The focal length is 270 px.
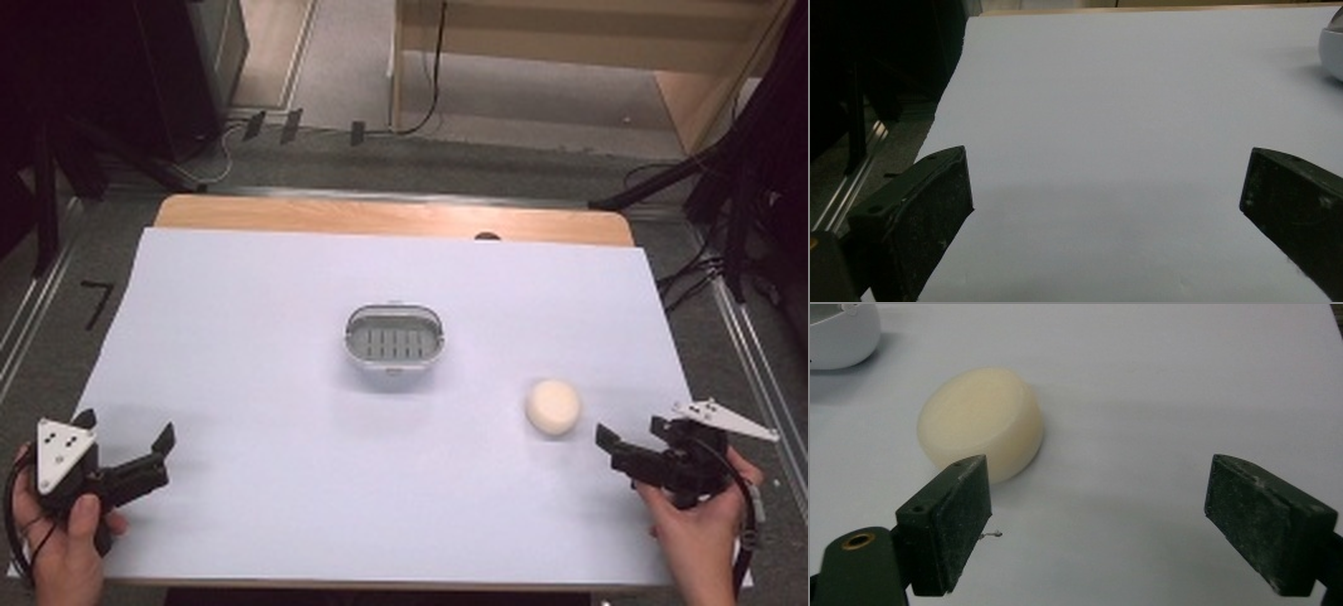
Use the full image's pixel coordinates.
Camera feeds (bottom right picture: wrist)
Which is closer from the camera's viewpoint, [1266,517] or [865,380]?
[1266,517]

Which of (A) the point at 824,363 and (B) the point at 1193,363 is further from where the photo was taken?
(A) the point at 824,363

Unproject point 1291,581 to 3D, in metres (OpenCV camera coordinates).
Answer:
(0.051, 0.030, 0.065)

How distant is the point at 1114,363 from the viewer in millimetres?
189

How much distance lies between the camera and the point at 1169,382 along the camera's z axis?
172 mm

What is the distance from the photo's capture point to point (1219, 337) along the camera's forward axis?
183 millimetres

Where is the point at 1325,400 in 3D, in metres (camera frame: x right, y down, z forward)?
(0.135, -0.029, 0.147)

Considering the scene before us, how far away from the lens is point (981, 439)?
13.2cm

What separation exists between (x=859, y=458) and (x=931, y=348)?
114 millimetres

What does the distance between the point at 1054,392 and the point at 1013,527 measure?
93 millimetres

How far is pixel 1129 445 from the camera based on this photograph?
0.510 feet

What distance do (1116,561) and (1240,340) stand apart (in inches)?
6.36

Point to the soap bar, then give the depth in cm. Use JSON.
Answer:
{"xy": [981, 432], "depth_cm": 13.4}

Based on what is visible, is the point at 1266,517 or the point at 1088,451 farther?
the point at 1088,451

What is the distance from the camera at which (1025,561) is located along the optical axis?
0.13 meters

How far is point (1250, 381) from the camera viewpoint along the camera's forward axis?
16.2cm

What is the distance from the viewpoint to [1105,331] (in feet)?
0.68
